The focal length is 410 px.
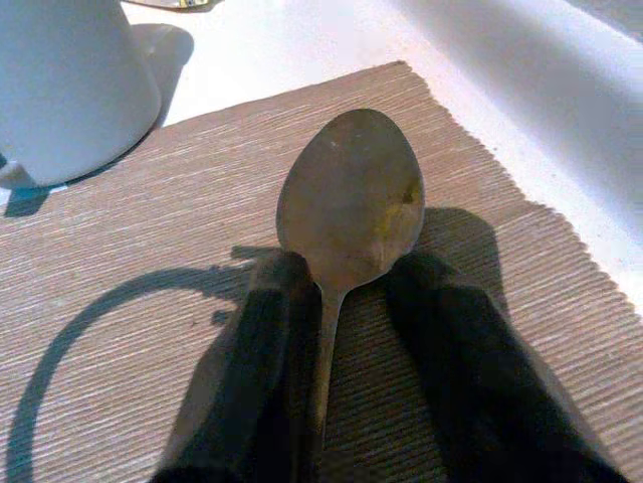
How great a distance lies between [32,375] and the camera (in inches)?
4.08

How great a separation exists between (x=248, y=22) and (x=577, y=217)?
0.603ft

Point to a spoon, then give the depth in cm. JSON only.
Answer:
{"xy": [348, 215], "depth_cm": 11.9}

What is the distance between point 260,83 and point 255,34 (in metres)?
0.047

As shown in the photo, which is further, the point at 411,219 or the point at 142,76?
the point at 142,76

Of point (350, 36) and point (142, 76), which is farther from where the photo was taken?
point (350, 36)

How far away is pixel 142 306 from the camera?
0.366 ft

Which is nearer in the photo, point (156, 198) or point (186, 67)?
point (156, 198)

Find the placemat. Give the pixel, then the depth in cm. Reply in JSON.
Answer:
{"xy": [152, 332], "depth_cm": 10.6}

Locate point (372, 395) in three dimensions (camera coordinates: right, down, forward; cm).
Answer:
(1.1, 3.5, 8.9)

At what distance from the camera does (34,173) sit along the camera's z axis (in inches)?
5.43

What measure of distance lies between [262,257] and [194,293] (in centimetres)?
2.1

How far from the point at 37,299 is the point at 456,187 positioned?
0.128 meters

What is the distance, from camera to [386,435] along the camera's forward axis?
0.084 meters

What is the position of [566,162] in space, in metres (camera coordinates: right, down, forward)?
(0.069, -0.021, 0.113)

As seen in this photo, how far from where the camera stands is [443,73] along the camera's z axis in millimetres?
152

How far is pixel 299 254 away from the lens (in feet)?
0.390

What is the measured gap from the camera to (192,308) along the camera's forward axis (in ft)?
0.357

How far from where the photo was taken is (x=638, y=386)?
8.4 cm
